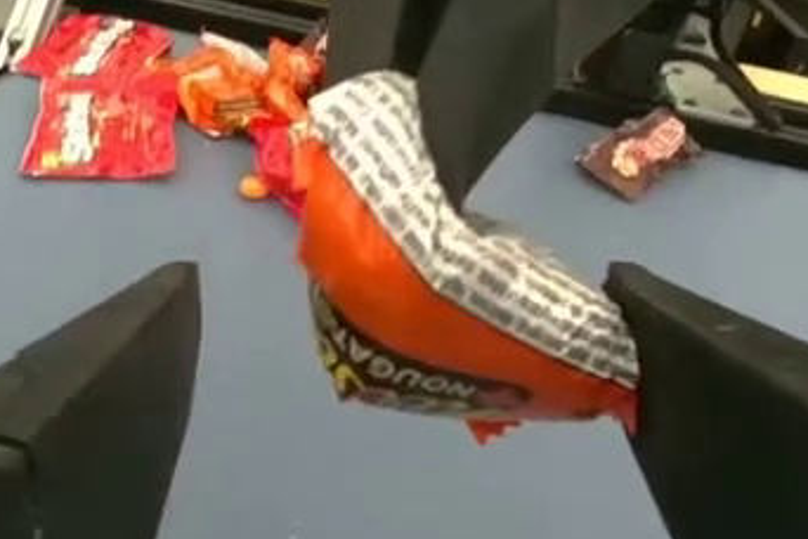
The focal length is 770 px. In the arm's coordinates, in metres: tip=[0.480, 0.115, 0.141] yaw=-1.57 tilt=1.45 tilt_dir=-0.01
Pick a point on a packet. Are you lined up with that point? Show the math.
Packet: at (445, 299)
Going straight down, the gripper lands at: (405, 293)
Offset right in the image ≈ 0.000 m
Offset up in the image ≈ -0.022 m
Image right, in the arm's axes = (cos(yaw), sin(yaw)) = (cos(-1.57), sin(-1.57)) = (0.001, -1.000)
Image up, in the arm's axes = (-sin(yaw), cos(yaw)) = (1.000, 0.001)
Move = offset right × image right + offset up × image up = 0.000 × (0.001, -1.000) + (-0.022) × (1.000, 0.001) = (-0.022, 0.000) m
New position = tip + move = (0.480, 0.115) + (-0.022, 0.000) = (0.458, 0.115) m
Distance to move = √((-0.022)² + 0.000²) = 0.022 m
Lined up (within 0.02 m)? 0.022 ≥ 0.02, so no
